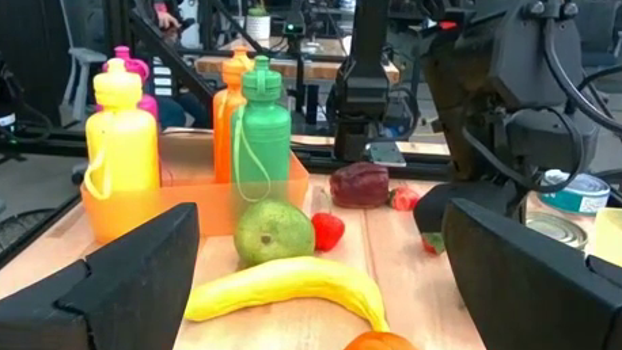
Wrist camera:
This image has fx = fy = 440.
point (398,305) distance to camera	16.6 inches
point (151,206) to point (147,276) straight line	16.4 inches
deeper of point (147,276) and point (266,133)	Point (266,133)
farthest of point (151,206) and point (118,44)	Point (118,44)
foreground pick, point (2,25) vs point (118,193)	Point (118,193)
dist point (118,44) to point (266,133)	11.8 inches
